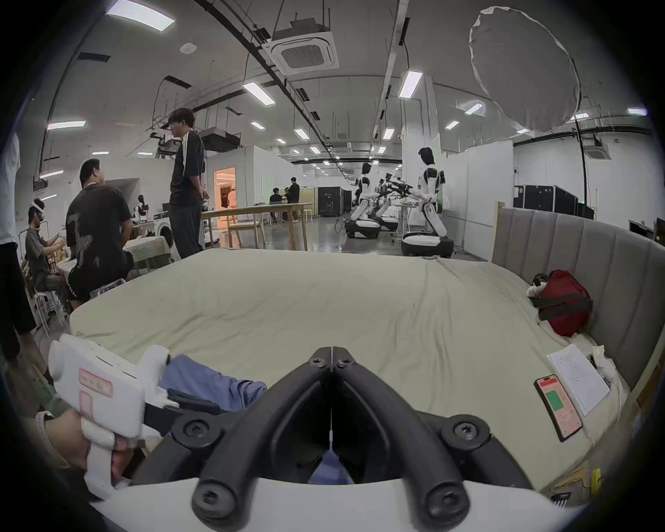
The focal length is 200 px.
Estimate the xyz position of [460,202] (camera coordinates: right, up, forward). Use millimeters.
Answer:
(2210, 1109, 2834)

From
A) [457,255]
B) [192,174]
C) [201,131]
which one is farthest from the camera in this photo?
[201,131]

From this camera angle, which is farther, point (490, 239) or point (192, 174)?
point (490, 239)

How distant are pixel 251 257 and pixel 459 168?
139.24 inches

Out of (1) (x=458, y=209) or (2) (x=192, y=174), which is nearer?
(2) (x=192, y=174)

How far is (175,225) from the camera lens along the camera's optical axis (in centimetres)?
124.8

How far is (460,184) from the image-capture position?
8.997 feet

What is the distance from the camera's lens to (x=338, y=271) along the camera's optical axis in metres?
0.86

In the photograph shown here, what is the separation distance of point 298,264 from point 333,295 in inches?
14.87

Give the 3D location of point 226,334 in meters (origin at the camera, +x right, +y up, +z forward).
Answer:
(-0.260, -0.167, 0.418)

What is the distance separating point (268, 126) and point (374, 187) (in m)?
6.60

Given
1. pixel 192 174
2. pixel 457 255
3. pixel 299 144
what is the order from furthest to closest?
pixel 299 144
pixel 457 255
pixel 192 174

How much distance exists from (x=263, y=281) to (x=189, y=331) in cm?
36.9

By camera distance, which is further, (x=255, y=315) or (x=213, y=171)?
(x=213, y=171)

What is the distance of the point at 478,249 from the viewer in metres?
2.46

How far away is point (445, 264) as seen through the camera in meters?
0.93

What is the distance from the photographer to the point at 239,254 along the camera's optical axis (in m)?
1.16

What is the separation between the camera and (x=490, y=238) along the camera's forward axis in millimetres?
2174

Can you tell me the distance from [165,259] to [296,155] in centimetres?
792.4

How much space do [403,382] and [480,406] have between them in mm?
154

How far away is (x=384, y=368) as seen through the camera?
1.104 feet

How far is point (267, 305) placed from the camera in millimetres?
567

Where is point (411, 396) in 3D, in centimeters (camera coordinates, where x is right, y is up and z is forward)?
(13.4, -22.0, 26.7)
